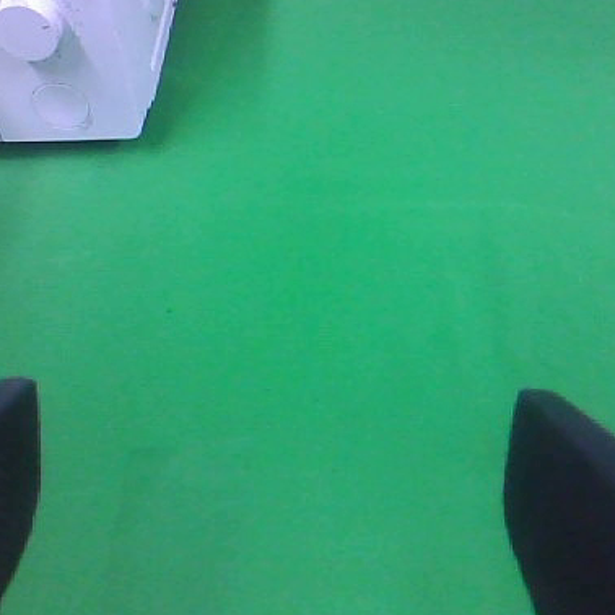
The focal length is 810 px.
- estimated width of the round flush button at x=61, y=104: 4 cm
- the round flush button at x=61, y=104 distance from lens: 51 cm
